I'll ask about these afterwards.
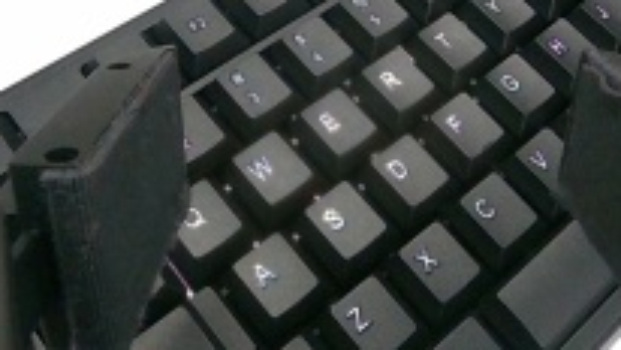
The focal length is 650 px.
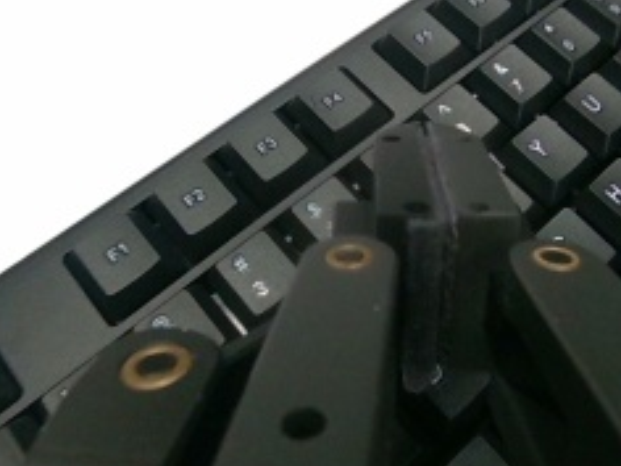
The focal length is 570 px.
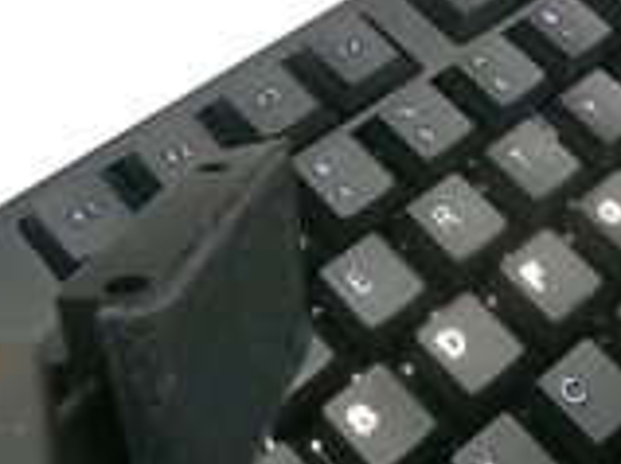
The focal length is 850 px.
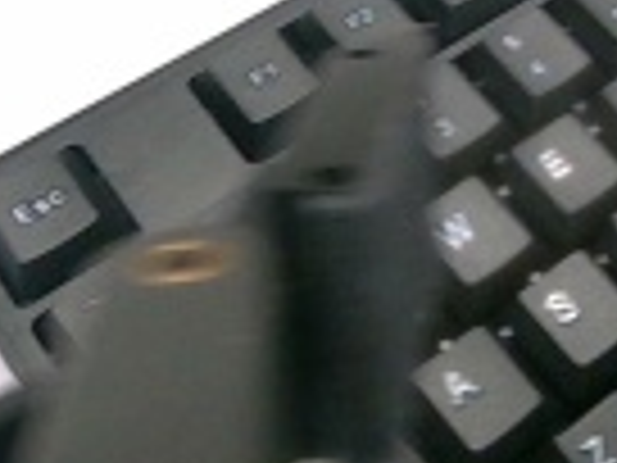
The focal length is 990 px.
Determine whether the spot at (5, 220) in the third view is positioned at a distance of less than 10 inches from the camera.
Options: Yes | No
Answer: Yes
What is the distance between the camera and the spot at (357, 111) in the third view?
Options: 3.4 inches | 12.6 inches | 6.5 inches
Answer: 6.5 inches
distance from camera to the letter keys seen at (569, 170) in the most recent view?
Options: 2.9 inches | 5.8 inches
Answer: 5.8 inches
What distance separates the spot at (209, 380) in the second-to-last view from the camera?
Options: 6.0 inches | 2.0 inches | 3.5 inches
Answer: 3.5 inches
